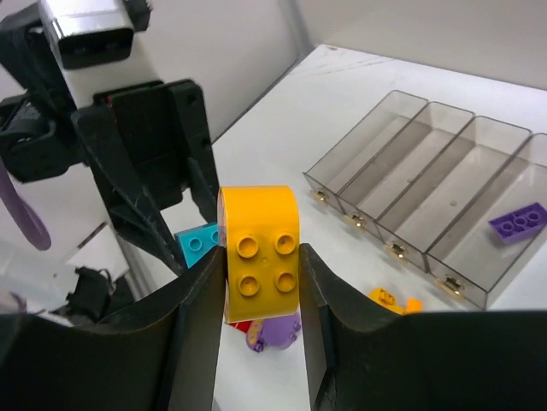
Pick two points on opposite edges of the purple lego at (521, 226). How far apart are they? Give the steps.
Physical size ≈ 3.8 cm
Edge pixels: (515, 210), (526, 237)
Size in pixels = √((526 - 515)² + (237 - 210)²) = 29 px
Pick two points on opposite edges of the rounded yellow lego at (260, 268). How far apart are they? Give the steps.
Physical size ≈ 5.6 cm
Edge pixels: (257, 186), (262, 318)
Size in pixels = √((262 - 257)² + (318 - 186)²) = 132 px
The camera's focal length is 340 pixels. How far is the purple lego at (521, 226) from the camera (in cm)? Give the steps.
Depth = focal length · physical size / size in pixels = 340 · 3.8 / 29 = 44.6 cm
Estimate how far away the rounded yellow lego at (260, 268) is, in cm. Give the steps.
Depth = focal length · physical size / size in pixels = 340 · 5.6 / 132 = 14.4 cm
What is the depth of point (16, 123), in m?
0.290
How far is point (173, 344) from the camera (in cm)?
7.1
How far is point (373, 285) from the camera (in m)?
0.478
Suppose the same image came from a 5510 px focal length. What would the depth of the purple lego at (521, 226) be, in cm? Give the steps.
Depth = focal length · physical size / size in pixels = 5510 · 3.8 / 29 = 722.0 cm
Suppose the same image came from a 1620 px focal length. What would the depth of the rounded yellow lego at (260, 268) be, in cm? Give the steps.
Depth = focal length · physical size / size in pixels = 1620 · 5.6 / 132 = 68.7 cm
